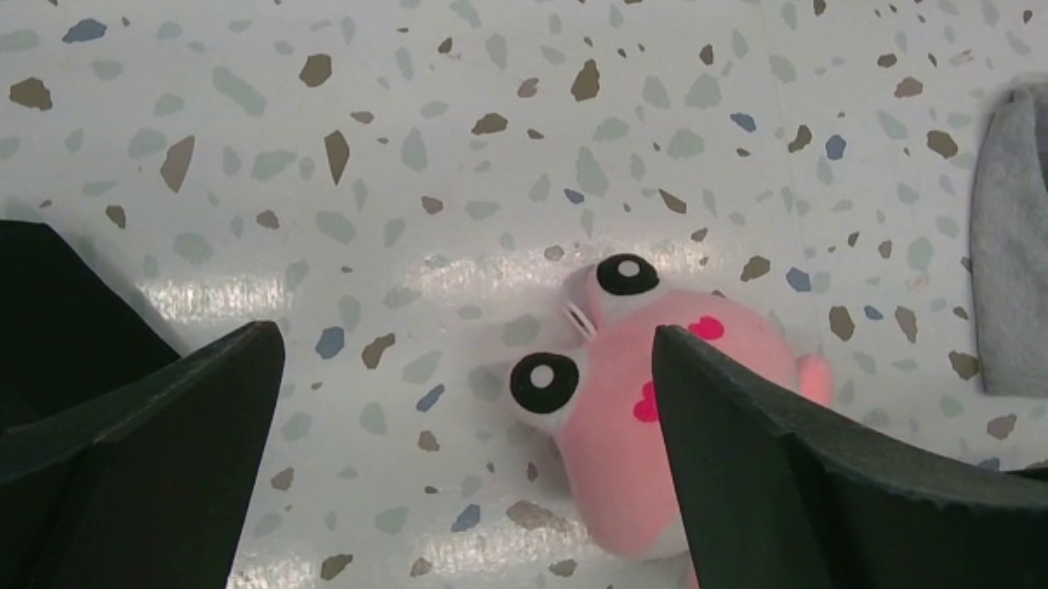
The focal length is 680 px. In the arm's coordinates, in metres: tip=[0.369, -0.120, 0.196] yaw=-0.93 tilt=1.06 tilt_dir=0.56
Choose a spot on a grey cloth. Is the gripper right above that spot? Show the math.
Grey cloth: at (1010, 191)
Spot straight below the gripper: (424, 358)
Gap right in the image ≈ 0.332 m
Gap up in the image ≈ 0.094 m
Image right, in the arm's axes = (cos(yaw), sin(yaw)) = (cos(-0.93), sin(-0.93)) = (0.598, -0.802)
Image up, in the arm's axes = (-sin(yaw), cos(yaw)) = (0.802, 0.598)
Move = gap right · image right + gap up · image up = 0.332 · (0.598, -0.802) + 0.094 · (0.802, 0.598) = (0.274, -0.210) m
Target = tip + move = (0.369, -0.120) + (0.274, -0.210) = (0.643, -0.330) m
Length of the move = √(0.274² + (-0.210)²) = 0.345 m
Lined up (within 0.02 m)? 0.345 ≥ 0.02, so no
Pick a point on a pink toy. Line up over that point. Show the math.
Pink toy: at (586, 395)
Spot straight below the gripper: (424, 358)
Gap right in the image ≈ 0.061 m
Gap up in the image ≈ -0.015 m
Image right, in the arm's axes = (cos(yaw), sin(yaw)) = (cos(-0.93), sin(-0.93)) = (0.598, -0.802)
Image up, in the arm's axes = (-sin(yaw), cos(yaw)) = (0.802, 0.598)
Move = gap right · image right + gap up · image up = 0.061 · (0.598, -0.802) + (-0.015) · (0.802, 0.598) = (0.024, -0.058) m
Target = tip + move = (0.369, -0.120) + (0.024, -0.058) = (0.393, -0.178) m
Length of the move = √(0.024² + (-0.058)²) = 0.063 m
Lined up already (within 0.02 m)? 0.063 ≥ 0.02, so no
